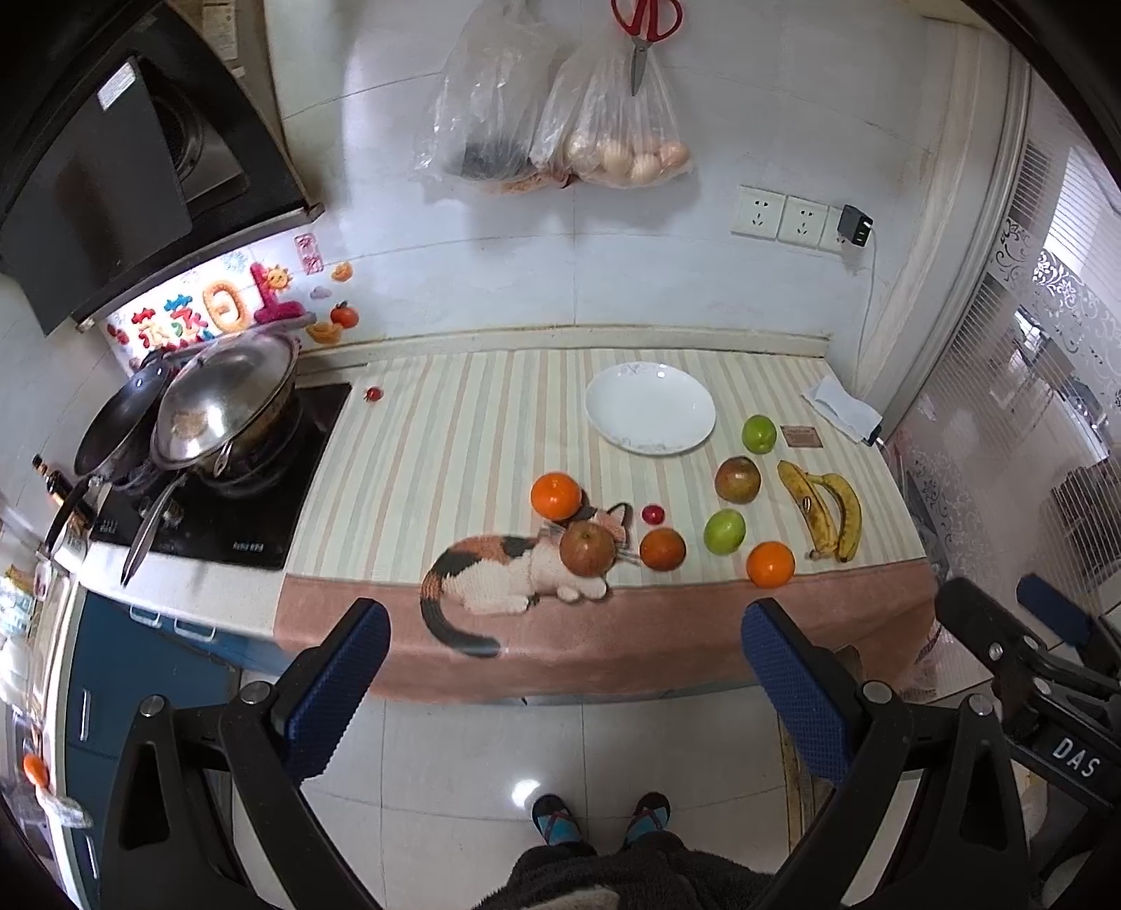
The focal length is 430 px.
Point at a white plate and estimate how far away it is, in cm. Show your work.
Position in the image: (649, 418)
Edge pixels: (584, 398), (715, 420)
Apparent size = sqrt((715 - 584)^2 + (420 - 398)^2) = 133 px
Real size: about 20.9 cm
Depth = focal length * real size / apparent size = 430 * 20.9 / 133 = 67.6 cm
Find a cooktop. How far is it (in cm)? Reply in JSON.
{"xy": [232, 505], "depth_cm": 58.0}
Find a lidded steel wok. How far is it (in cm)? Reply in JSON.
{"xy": [224, 399], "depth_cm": 49.0}
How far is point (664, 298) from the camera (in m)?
0.717
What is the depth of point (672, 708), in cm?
107.9
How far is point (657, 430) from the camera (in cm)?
65.3
